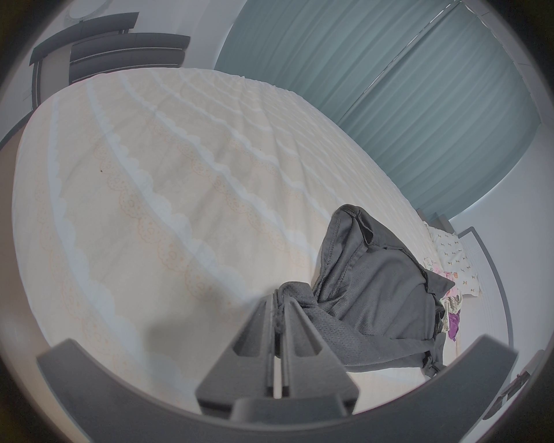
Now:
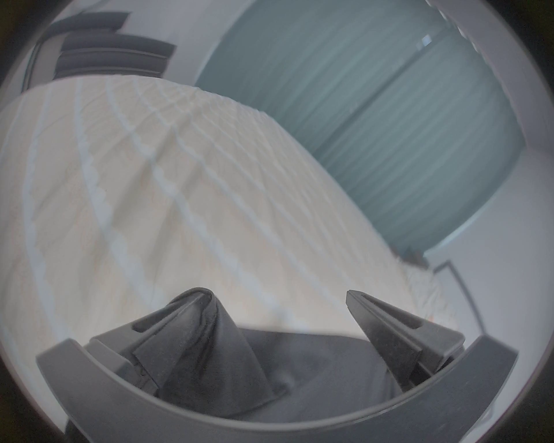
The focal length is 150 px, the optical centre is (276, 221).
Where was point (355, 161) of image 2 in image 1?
[380, 131]
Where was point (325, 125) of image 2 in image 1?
[349, 98]
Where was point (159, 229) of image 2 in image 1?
[300, 171]
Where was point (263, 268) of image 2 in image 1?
[346, 198]
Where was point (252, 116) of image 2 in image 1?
[288, 96]
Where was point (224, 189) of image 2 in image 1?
[312, 154]
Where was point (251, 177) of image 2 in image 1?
[319, 147]
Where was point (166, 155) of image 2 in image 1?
[275, 131]
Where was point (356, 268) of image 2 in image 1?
[391, 215]
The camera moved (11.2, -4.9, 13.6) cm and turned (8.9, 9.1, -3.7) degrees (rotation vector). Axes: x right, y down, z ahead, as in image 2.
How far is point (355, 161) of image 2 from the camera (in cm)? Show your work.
Match in image 1: (380, 131)
Lens distortion: too large to triangulate
Depth ≈ 120.0 cm
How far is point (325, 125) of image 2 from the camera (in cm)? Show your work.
Match in image 1: (349, 98)
Lens distortion: too large to triangulate
Depth ≈ 115.7 cm
